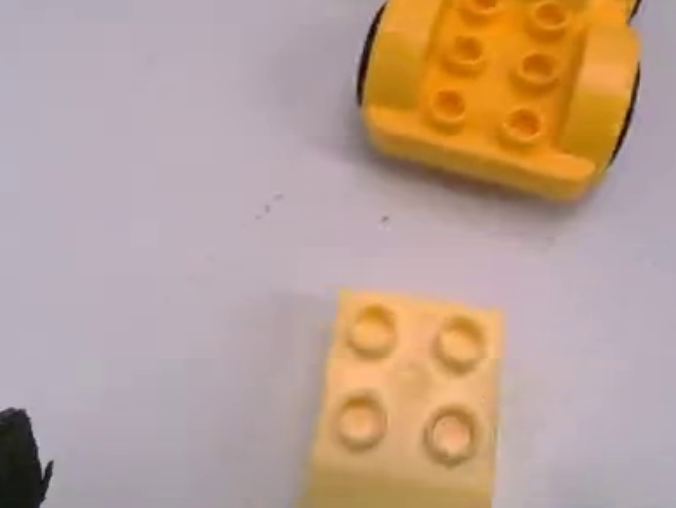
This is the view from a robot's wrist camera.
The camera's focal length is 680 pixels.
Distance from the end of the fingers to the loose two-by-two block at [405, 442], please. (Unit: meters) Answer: Approximately 0.025 meters.
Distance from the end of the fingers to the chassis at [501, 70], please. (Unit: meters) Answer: Approximately 0.092 meters.
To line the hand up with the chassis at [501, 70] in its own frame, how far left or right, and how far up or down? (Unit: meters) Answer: 0.030 meters to the right / 0.031 meters up.
